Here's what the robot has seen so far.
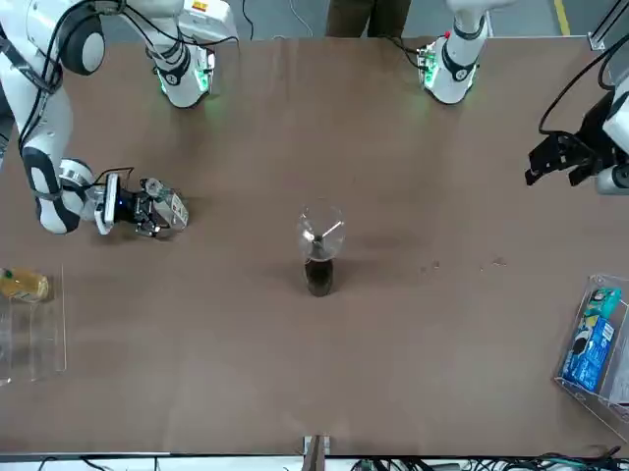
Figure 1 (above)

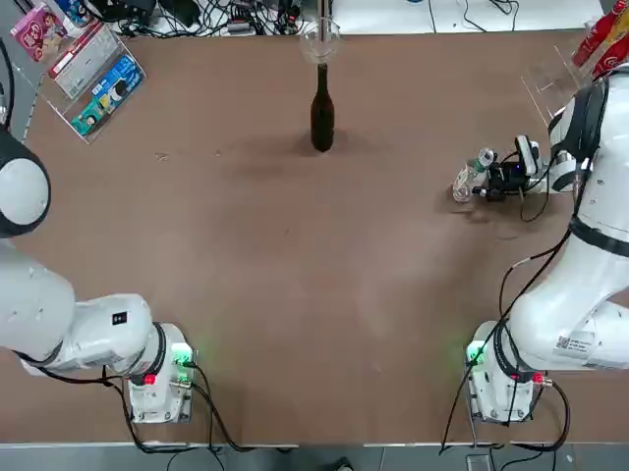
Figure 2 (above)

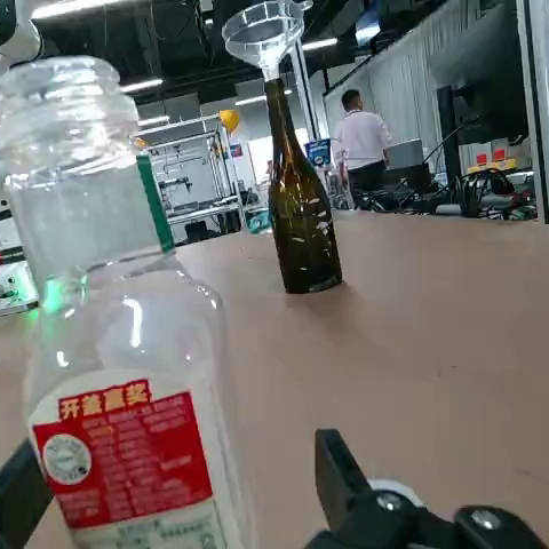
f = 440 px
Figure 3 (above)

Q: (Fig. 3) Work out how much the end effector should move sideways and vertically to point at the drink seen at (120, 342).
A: Just 0.01 m left and 0.05 m up.
